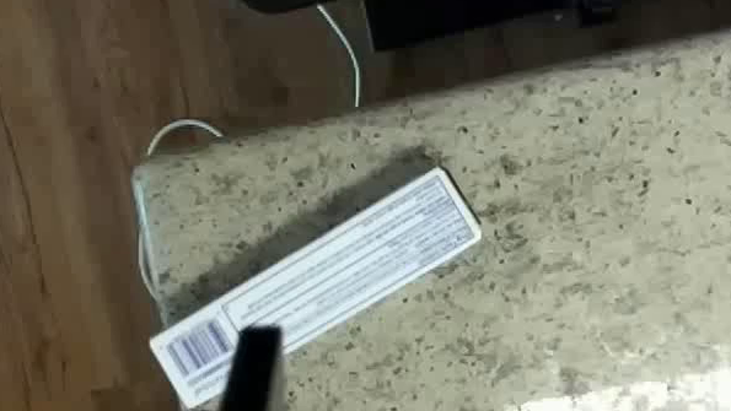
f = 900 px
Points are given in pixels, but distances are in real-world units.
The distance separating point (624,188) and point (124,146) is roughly 1.00 meters.
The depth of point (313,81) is 1.24 meters.
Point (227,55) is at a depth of 1.25 meters.
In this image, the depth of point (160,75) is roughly 1.26 meters.
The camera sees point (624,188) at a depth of 0.38 meters.
